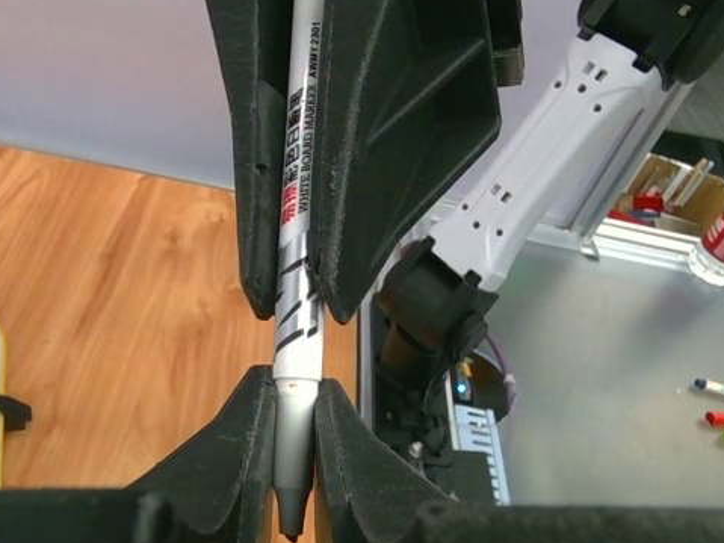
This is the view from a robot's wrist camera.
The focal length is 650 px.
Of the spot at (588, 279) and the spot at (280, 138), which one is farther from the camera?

the spot at (588, 279)

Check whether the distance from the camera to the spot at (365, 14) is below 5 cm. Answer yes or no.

no

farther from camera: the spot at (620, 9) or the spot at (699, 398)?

the spot at (699, 398)

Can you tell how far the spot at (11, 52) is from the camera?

72 cm

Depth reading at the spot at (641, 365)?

73 cm

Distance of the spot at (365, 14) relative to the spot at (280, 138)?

3 cm

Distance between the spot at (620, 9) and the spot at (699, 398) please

43 cm

